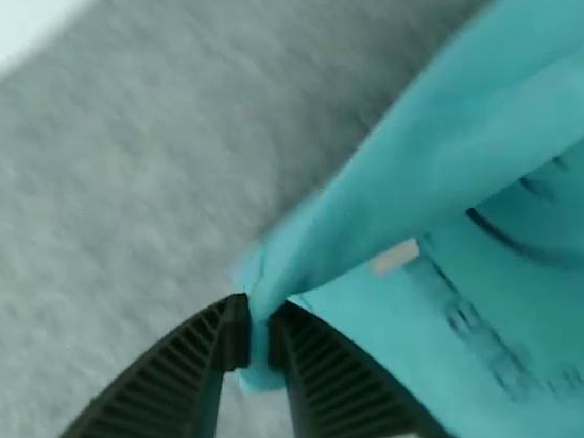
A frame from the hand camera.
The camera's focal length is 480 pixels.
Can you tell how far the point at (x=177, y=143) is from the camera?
0.253 metres.
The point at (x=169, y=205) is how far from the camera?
0.254 metres.
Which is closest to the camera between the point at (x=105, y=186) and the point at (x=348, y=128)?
The point at (x=348, y=128).
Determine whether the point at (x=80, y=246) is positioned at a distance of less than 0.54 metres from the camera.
Yes.
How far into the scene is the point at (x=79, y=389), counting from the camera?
0.267 metres.
